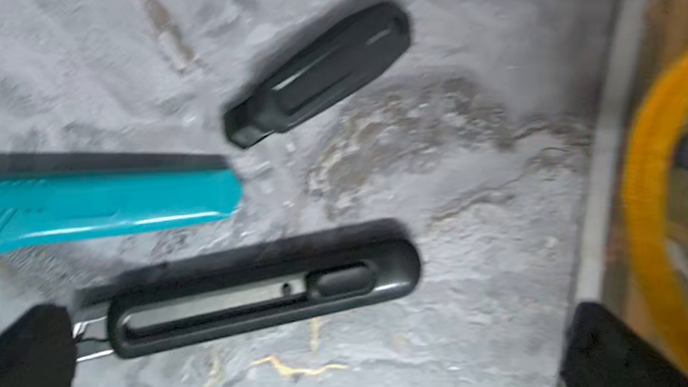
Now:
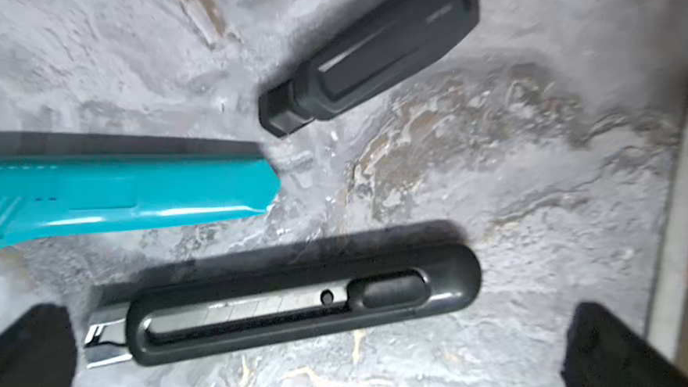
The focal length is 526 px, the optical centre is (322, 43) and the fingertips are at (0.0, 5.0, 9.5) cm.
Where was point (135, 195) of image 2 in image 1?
[114, 205]
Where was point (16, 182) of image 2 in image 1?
[7, 196]
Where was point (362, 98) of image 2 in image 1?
[313, 112]
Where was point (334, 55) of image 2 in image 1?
[287, 76]
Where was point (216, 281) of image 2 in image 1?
[187, 280]
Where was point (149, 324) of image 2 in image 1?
[128, 320]
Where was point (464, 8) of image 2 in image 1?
[399, 32]
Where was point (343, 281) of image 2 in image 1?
[300, 274]
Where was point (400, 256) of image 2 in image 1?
[350, 250]
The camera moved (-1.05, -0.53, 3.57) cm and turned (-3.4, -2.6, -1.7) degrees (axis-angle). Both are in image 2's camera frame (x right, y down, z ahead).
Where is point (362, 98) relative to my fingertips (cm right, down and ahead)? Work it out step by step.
Match in image 1: (313, 112)
Lens distortion: small
Without the rotation = (313, 112) rotated by (3.4, 2.6, 1.7) degrees = (335, 81)
Shift in x = 335 - 362 = -27 px
Pixels from centre = 335 - 322 = 13 px
Depth = (focal length * move right - pixels from centre * move ahead) / shift = (526 * (-1.05) - 13 * 3.57) / (-27) = (-552.3 - 46.41) / (-27) = -598.71 / (-27) = 22.2 cm
Right of the camera ≈ 1.7 cm
Down from the camera ≈ 2.1 cm
From the fingertips = (right, down, depth) - fingertips = (1.7, 2.1, 22.2) - (0.0, 5.0, 9.5) = (1.7, -2.9, 12.7) cm
Would closing now pinch that exact spot? no
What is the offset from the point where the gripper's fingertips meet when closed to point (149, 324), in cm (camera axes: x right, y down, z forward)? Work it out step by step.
Match in image 1: (128, 320)
Lens distortion: small
Without the rotation = (128, 320) rotated by (3.4, 2.6, 1.7) degrees = (152, 272)
Shift in y = 272 - 324 = -52 px
Pixels from centre = 272 - 43 = 229 px
Depth = (focal length * move down - pixels from centre * move ahead) / shift = (526 * (-0.53) - 229 * 3.57) / (-52) = (-278.78 - 817.53) / (-52) = -1096.31 / (-52) = 21.1 cm
Right of the camera ≈ -7.0 cm
Down from the camera ≈ 10.6 cm
From the fingertips = (right, down, depth) - fingertips = (-7.0, 10.6, 21.1) - (0.0, 5.0, 9.5) = (-7.0, 5.6, 11.6) cm
Would closing now pinch that exact spot? no
